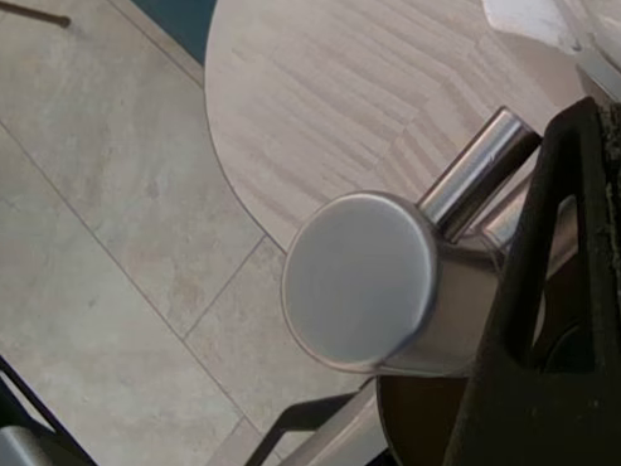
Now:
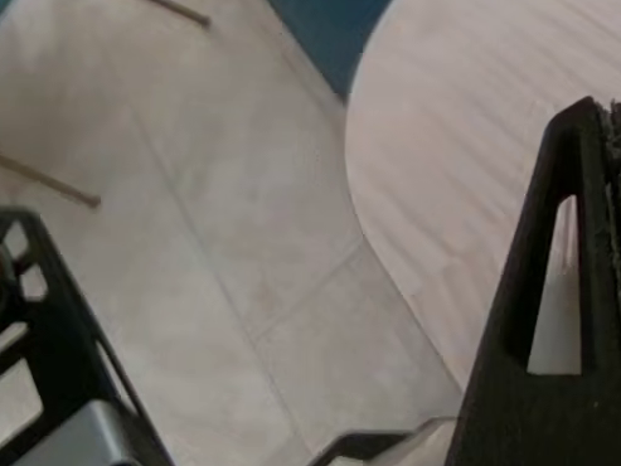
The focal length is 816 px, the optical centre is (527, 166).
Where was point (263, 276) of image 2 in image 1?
[179, 271]
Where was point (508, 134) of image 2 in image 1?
[366, 78]
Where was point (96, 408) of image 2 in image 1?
[8, 435]
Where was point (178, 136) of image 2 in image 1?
[59, 146]
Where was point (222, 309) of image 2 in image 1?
[142, 312]
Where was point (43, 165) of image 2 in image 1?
out of view
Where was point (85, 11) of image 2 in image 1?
out of view
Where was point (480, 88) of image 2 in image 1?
[333, 38]
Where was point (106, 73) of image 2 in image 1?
out of view
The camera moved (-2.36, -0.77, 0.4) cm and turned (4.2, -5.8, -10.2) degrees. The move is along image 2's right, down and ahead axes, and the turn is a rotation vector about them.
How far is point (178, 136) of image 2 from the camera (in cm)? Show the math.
Same point in image 1: (59, 146)
Lens distortion: small
Without the rotation = (59, 146) rotated by (-4.2, 5.8, 10.2) degrees = (169, 134)
Disparity in x = 169 - 178 = -9 px, too small to triangulate
Estimated depth: about 176.2 cm
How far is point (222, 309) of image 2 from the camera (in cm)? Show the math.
Same point in image 1: (142, 312)
Lens distortion: small
Without the rotation = (142, 312) rotated by (-4.2, 5.8, 10.2) degrees = (210, 305)
Disparity in x = 210 - 222 = -12 px
Pixels from centre = 210 - 527 = -317 px
Depth = (focal length * move right - pixels from centre * move ahead) / disparity = (816 * (-2.36) - (-317) * 0.4) / (-12) = (-1925.76 - (-126.8)) / (-12) = -1798.96 / (-12) = 149.9 cm
